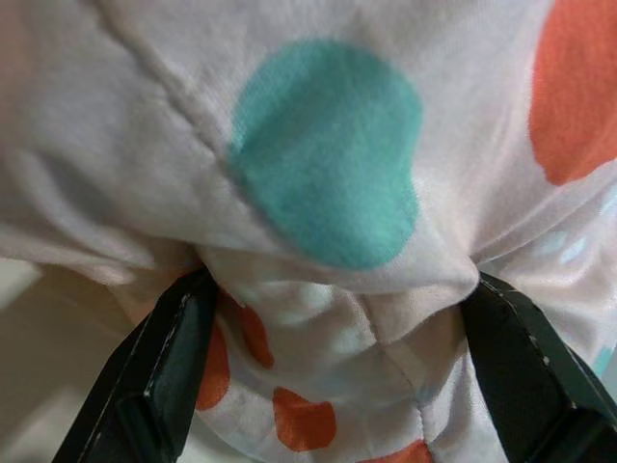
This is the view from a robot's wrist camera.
Report the point-to-point distance between the surface at (x=37, y=185) and the surface at (x=357, y=282).
0.054 metres

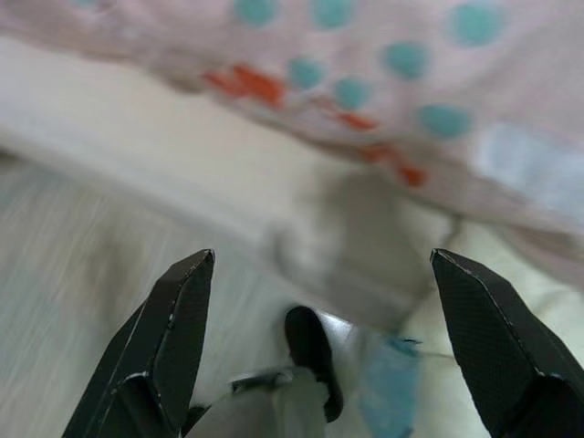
Report the point-to-point distance between the surface at (x=542, y=158) and the surface at (x=151, y=162).
0.202 metres

